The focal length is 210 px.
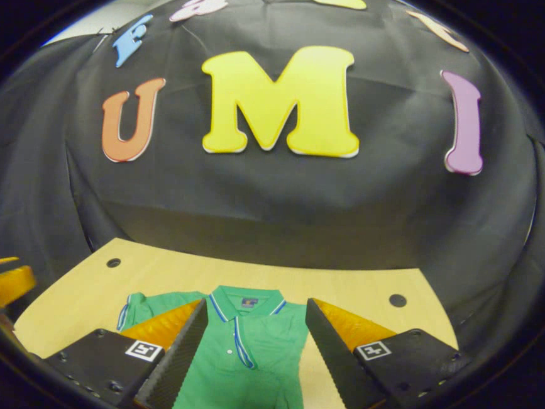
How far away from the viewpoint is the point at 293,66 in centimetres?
33.4

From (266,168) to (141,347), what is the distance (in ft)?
1.369

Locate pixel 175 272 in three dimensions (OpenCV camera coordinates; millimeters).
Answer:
(-275, 218, 496)

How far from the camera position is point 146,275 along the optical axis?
1.494 feet

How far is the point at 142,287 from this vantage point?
405 millimetres

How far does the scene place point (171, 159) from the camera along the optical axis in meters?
0.463

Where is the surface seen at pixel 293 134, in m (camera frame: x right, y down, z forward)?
(0.046, -0.166, 0.395)

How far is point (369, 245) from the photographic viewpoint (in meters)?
0.475

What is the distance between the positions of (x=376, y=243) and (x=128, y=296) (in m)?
0.658

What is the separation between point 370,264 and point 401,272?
0.435 ft

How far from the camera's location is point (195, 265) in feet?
1.765

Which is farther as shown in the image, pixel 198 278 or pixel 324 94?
pixel 198 278

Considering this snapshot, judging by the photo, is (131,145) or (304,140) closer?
(304,140)

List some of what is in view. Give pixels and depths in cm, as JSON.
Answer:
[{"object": "black cloth wall", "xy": [293, 197], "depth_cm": 44.4}, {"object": "green polo shirt", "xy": [255, 360], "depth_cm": 24.8}, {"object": "light wooden table", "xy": [350, 284], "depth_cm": 47.6}]

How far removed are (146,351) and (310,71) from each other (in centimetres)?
50.4

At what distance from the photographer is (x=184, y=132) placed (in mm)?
435

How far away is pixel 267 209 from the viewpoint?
46.8cm

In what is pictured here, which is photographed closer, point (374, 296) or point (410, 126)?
point (410, 126)
